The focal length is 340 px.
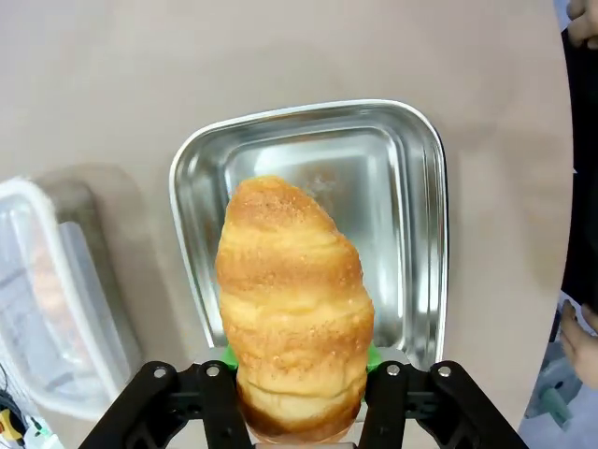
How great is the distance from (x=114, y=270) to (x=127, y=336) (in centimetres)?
5.4

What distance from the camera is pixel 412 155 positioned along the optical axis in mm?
169

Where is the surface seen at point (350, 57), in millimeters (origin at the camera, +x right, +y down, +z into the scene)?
(29, -101, 178)

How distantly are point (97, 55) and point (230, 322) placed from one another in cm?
21.2

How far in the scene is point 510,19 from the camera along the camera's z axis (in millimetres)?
157

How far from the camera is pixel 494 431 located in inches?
2.95

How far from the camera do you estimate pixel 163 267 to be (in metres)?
0.228

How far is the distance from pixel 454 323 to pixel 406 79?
16.9cm

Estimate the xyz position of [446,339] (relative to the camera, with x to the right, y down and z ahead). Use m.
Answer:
(0.109, 0.080, 0.228)

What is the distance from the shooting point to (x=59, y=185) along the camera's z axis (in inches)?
8.47

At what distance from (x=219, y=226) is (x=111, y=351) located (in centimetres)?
11.9

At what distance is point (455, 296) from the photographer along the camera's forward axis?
217 mm

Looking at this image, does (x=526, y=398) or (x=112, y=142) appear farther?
(x=526, y=398)

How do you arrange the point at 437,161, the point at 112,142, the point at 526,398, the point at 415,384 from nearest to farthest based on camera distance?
the point at 415,384 < the point at 437,161 < the point at 112,142 < the point at 526,398

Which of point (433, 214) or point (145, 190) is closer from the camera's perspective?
point (433, 214)

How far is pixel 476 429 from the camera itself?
2.98 inches

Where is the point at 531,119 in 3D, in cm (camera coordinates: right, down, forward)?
(15.0, -7.3, 17.6)

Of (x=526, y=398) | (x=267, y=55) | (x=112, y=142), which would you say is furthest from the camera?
(x=526, y=398)

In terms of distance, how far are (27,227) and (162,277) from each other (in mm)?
143

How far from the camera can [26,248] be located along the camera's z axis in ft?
0.764

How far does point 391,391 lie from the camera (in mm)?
91

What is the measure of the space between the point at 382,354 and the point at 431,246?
0.076 meters

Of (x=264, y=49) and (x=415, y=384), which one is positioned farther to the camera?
(x=264, y=49)
